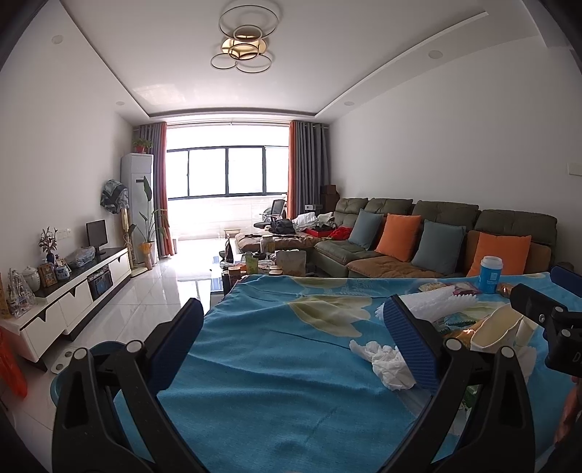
**Question:** Which is closer: the spot at (349, 93), the spot at (452, 102)?
**Answer:** spot at (452, 102)

**Question:** what is distance between the spot at (452, 102) and the spot at (363, 148)
Give it in m. Roughly is fine. Just the number.
**Answer:** 1.5

**Question:** How far is the spot at (317, 326) from where the picture was taken? Give it in m. Roughly is fine. Just the number.
**Answer:** 0.3

**Question:** Say the depth of the spot at (363, 148). Give it in m. Roughly is fine. Just the number.
**Answer:** 2.9

